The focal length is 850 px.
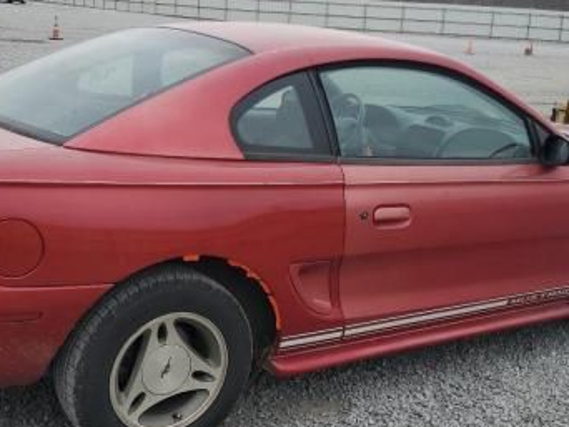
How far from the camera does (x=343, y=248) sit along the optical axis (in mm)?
3111

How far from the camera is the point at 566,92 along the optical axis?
1742cm

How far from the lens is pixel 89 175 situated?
259 centimetres

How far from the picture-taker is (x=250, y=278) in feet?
9.64

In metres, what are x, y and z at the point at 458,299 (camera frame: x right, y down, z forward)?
(0.72, 0.36, 3.57)

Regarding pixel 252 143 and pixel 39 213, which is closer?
pixel 39 213

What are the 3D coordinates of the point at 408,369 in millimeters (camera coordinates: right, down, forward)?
(556, 704, 3827)

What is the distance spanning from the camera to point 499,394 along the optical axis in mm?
3646

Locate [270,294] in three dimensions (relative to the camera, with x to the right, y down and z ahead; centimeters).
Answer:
(-5, 29, 298)

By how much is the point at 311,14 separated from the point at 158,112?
1804 inches

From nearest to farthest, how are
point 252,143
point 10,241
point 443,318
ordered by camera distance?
point 10,241
point 252,143
point 443,318

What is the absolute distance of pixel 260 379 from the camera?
3.62m

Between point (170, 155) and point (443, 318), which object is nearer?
point (170, 155)

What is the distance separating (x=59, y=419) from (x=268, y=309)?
88 centimetres

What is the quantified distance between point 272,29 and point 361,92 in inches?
20.3

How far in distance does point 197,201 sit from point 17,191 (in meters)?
0.58

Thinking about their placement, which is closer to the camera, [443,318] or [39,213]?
[39,213]

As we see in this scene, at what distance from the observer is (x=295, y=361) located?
3.16 meters

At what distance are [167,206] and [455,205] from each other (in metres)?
1.28

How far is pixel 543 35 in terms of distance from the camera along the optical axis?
4547 cm

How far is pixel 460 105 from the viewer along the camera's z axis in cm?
370

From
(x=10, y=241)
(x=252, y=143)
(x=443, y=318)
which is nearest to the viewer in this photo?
(x=10, y=241)

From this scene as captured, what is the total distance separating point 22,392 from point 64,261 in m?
0.98
